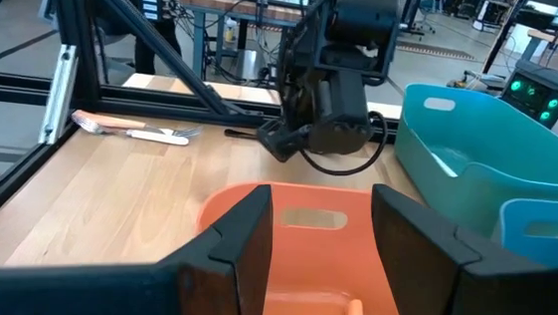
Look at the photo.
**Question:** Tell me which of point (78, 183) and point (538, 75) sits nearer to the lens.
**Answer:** point (78, 183)

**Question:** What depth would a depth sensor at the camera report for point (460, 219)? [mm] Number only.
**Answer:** 385

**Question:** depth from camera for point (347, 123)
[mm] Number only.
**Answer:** 310

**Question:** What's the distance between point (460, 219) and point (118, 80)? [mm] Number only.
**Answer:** 629

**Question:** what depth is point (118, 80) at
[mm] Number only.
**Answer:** 634

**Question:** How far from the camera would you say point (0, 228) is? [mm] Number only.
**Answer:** 327

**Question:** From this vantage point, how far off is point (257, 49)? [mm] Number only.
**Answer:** 2987

